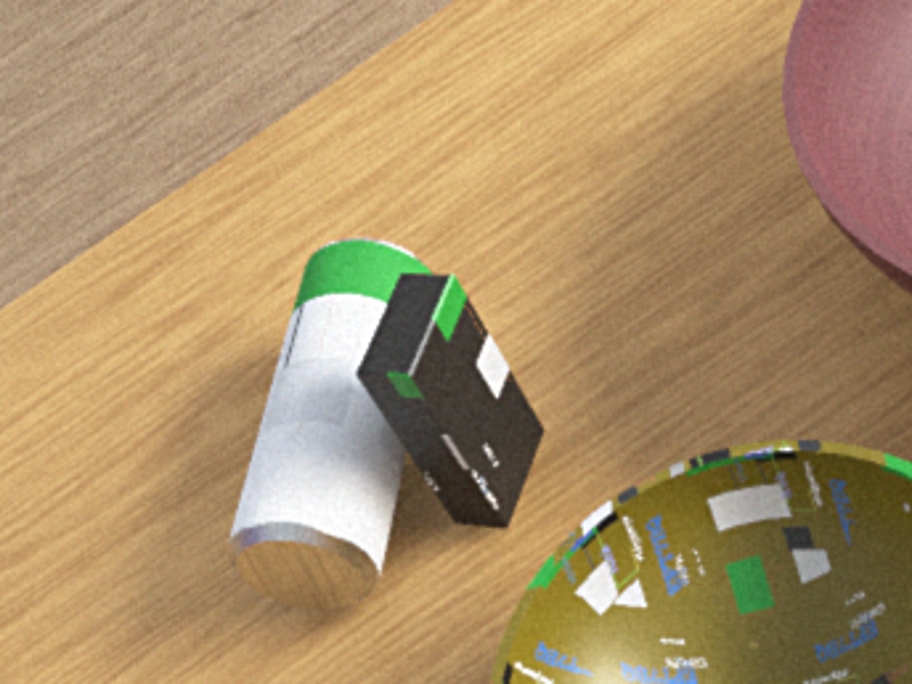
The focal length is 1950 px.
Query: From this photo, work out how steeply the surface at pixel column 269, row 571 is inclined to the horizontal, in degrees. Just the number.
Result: 90
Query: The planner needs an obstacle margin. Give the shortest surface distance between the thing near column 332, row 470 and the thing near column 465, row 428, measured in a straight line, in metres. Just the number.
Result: 0.015
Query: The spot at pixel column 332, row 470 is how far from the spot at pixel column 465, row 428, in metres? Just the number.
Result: 0.049
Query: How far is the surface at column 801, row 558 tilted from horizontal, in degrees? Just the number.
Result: 44
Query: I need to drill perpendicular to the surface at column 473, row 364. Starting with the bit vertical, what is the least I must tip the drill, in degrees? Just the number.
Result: 90
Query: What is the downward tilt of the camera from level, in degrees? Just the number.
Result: 45
